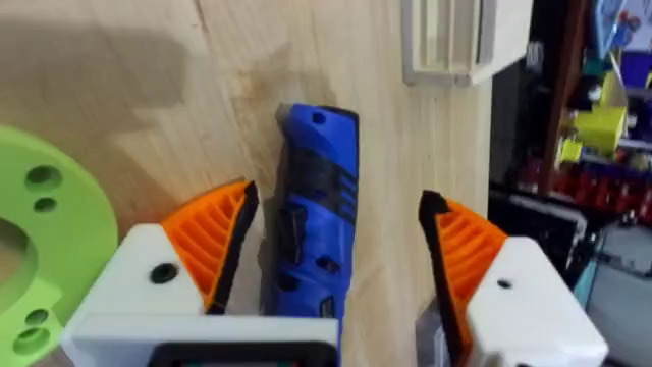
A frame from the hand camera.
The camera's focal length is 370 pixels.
**dist the blue screwdriver @ [317, 215] to pixel [471, 196] (cm)? Roughly is fine. Reply in plain English.**
Just about 30 cm.

